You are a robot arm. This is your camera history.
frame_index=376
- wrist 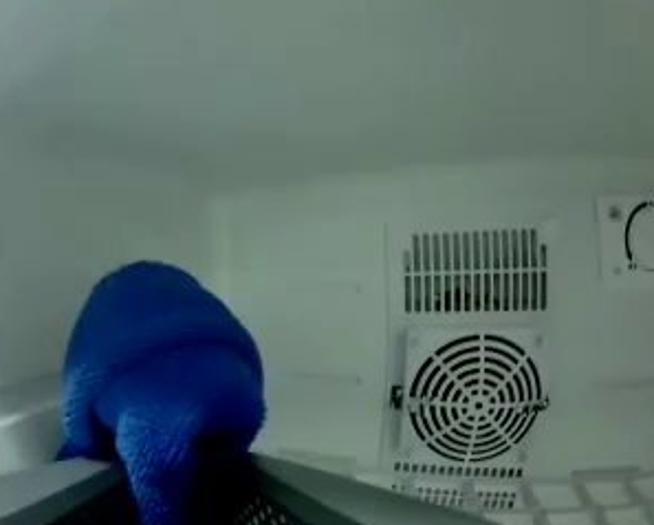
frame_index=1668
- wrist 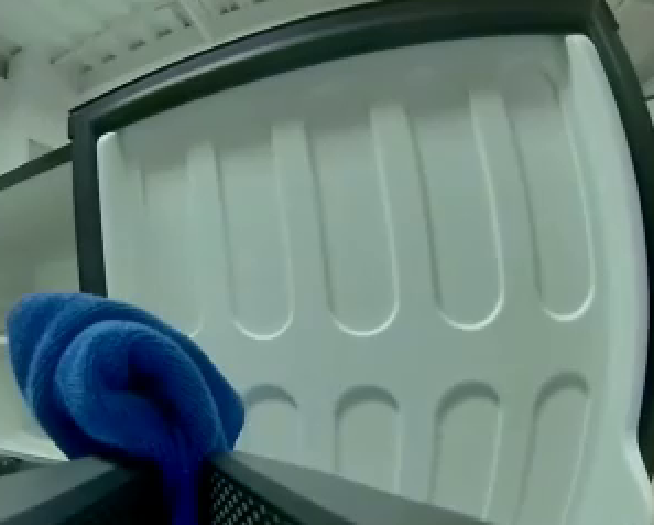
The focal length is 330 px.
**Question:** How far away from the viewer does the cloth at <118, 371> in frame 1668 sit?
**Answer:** That's 3.0 inches.

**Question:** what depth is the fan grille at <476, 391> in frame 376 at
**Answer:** The fan grille at <476, 391> in frame 376 sits about 7.9 inches away.

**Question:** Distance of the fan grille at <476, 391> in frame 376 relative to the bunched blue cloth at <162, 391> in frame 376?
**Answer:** I get 7.5 inches.

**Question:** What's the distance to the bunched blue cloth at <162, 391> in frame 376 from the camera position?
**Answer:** The depth is 2.6 inches.

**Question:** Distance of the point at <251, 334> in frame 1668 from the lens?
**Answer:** 8.1 inches from the camera.

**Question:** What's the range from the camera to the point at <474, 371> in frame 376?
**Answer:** The point at <474, 371> in frame 376 sits about 7.9 inches away.

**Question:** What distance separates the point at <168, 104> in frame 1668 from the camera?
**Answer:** It's about 8.2 inches away.

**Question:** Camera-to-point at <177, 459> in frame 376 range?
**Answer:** Maybe 2.5 inches.

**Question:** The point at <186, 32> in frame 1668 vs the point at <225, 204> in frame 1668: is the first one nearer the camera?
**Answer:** no

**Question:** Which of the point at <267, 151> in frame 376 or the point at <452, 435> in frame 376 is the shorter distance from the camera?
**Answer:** The point at <267, 151> in frame 376 is nearer the lens.

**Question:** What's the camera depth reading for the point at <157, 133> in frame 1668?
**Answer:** The point at <157, 133> in frame 1668 sits about 8.3 inches away.

